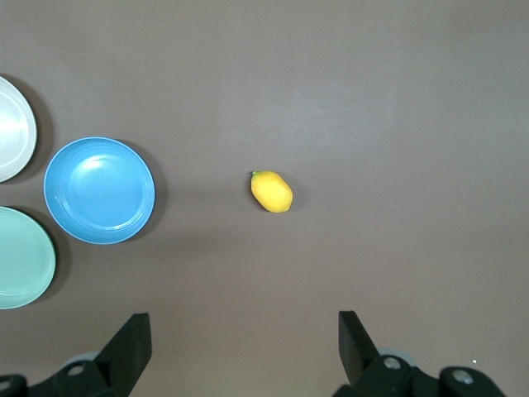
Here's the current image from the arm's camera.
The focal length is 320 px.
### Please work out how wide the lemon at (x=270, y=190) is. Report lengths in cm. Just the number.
6.0

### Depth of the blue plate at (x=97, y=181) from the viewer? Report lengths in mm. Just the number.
603

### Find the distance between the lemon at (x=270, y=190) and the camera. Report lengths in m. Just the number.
0.573

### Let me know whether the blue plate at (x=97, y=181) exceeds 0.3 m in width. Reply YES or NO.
NO

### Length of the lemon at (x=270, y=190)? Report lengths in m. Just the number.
0.095

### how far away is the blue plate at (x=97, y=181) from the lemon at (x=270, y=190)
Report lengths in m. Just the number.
0.329

